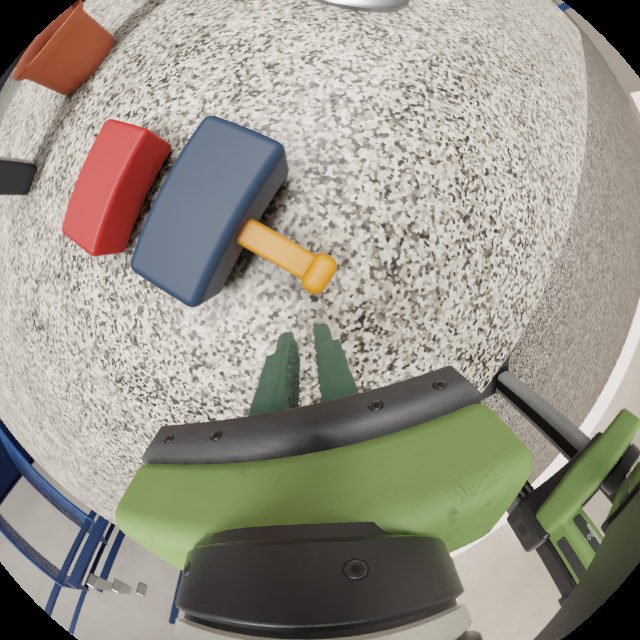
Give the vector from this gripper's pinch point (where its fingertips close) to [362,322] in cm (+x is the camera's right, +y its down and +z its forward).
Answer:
(5.0, -1.5, 4.0)

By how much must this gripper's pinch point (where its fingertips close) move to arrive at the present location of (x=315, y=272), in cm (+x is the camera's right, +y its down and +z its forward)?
(0.7, -4.8, -2.7)

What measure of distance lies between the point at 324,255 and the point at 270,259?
3.7cm

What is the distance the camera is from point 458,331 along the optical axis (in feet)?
0.772

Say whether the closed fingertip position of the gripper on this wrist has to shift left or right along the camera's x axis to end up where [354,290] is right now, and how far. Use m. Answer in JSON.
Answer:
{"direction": "right", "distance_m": 0.041}

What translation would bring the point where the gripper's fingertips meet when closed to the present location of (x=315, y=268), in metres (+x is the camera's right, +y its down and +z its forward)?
(0.007, -0.051, -0.028)

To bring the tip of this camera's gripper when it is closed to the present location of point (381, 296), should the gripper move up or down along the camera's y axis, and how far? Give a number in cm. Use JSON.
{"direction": "up", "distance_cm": 3.9}

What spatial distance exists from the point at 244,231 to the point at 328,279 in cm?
6.7

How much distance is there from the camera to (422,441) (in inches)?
1.86

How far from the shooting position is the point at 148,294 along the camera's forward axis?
20.2 centimetres

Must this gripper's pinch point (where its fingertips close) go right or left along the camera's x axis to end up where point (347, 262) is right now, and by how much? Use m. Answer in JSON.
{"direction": "right", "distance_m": 0.034}

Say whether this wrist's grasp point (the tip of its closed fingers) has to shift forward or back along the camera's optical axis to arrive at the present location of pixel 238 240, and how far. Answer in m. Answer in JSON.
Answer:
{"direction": "back", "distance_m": 0.030}

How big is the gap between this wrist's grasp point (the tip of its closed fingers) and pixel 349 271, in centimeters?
7.4

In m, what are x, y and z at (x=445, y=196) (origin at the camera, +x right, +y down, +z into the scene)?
(0.122, -0.120, 0.192)

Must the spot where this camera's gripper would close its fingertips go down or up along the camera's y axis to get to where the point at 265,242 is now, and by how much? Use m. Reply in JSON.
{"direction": "up", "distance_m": 0.070}

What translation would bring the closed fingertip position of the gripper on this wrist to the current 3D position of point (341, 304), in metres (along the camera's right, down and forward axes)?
(0.030, -0.031, 0.034)

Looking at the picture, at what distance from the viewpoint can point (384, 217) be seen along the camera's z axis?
0.645 ft

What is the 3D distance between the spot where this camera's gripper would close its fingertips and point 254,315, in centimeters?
6.2

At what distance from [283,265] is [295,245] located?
0.053 feet

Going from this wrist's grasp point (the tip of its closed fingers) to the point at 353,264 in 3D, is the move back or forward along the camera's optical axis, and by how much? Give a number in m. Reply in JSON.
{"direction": "forward", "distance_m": 0.023}
